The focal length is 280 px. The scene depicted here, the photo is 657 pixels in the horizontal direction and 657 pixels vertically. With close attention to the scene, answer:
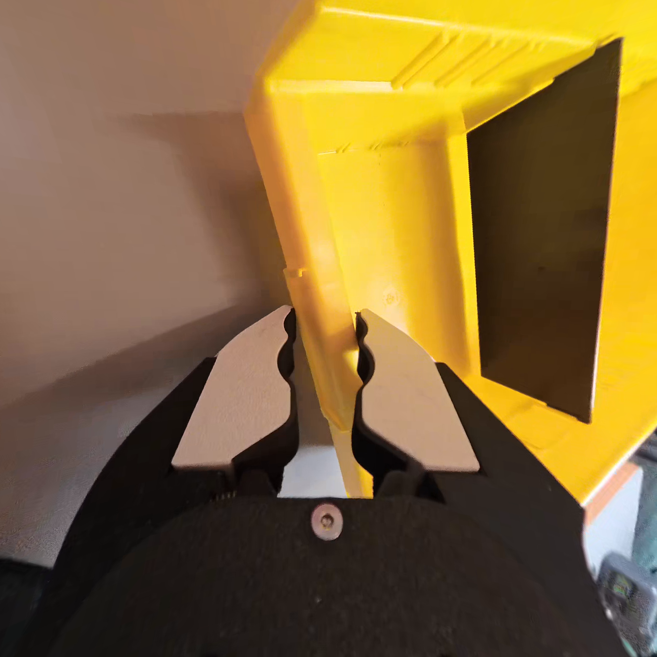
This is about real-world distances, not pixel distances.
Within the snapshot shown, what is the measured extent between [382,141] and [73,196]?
0.488 ft

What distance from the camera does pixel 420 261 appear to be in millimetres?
191

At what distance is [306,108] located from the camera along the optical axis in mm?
104

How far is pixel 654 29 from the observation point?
0.400 feet

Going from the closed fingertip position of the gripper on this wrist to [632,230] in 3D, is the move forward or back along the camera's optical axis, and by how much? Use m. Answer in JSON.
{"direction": "forward", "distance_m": 0.085}

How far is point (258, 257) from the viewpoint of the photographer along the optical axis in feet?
0.493

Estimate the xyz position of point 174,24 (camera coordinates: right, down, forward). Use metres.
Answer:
(-0.067, -0.132, 0.119)

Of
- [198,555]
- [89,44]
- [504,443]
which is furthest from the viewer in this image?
[89,44]

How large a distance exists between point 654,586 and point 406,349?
26.06 inches

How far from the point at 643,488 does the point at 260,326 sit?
4.722 metres

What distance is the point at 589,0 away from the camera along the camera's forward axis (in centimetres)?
9.1

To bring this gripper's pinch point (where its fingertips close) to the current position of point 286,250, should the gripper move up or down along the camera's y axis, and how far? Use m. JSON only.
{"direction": "up", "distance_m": 0.025}

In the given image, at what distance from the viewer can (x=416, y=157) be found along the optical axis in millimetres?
173

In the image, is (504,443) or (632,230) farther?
(632,230)

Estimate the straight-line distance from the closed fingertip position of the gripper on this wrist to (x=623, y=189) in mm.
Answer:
281

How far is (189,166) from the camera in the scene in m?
0.130

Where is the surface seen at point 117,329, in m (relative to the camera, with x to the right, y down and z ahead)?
(-0.098, 0.000, 0.127)

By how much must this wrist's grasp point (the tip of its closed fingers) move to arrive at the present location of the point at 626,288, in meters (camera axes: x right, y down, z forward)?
(0.258, -0.027, 0.094)

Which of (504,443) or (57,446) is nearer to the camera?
(504,443)

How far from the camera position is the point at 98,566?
0.152ft

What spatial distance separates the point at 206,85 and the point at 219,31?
0.024 m

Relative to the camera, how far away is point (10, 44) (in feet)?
0.328

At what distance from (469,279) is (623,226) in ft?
0.493

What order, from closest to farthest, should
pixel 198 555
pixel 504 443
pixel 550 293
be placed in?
pixel 198 555
pixel 504 443
pixel 550 293

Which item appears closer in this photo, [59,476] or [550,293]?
[59,476]

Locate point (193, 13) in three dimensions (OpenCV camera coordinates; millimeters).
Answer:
(-60, -139, 122)

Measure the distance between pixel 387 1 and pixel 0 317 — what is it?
17.2 centimetres
